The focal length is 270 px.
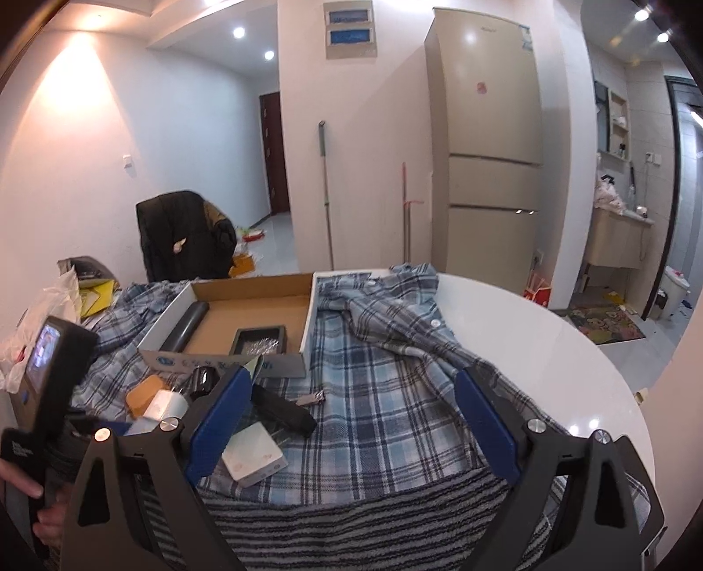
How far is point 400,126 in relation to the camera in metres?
1.426

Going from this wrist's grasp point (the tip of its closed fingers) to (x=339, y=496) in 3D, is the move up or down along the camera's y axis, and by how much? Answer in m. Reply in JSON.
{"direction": "down", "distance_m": 0.127}

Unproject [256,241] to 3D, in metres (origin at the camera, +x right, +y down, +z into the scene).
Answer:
(-1.194, -0.666, 3.259)

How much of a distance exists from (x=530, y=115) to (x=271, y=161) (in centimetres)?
407.5

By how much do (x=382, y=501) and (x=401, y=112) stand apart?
179.5 centimetres

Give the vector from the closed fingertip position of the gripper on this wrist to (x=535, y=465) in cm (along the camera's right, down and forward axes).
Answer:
(4.7, 0.8, -8.3)

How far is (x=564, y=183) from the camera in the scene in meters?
1.100

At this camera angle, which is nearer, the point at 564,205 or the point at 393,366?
the point at 393,366

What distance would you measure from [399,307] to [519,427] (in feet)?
1.017

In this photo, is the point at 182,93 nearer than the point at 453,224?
No

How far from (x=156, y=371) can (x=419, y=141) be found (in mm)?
1725

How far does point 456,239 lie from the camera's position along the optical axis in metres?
1.274

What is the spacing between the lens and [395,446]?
0.212 metres

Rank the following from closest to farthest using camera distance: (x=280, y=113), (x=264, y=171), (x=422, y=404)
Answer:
(x=422, y=404), (x=280, y=113), (x=264, y=171)

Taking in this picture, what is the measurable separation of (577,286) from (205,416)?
96.59 inches

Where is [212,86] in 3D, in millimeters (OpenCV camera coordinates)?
(-1678, -2514, 2230)

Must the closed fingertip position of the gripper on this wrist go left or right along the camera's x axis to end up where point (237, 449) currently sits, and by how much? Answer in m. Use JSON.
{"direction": "left", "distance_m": 0.098}

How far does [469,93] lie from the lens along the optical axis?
2.946 feet

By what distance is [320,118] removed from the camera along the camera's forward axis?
1.450 meters

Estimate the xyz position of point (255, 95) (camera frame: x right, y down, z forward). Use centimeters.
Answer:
(-157.2, -326.3, 336.0)

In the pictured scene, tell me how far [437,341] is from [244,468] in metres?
0.243

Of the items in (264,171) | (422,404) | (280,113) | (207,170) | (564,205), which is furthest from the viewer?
(264,171)

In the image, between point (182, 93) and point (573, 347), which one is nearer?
point (573, 347)

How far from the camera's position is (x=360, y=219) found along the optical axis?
174.8 centimetres

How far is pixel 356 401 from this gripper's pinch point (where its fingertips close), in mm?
154

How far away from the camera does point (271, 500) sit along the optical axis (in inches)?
6.48

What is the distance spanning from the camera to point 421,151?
1.489 metres
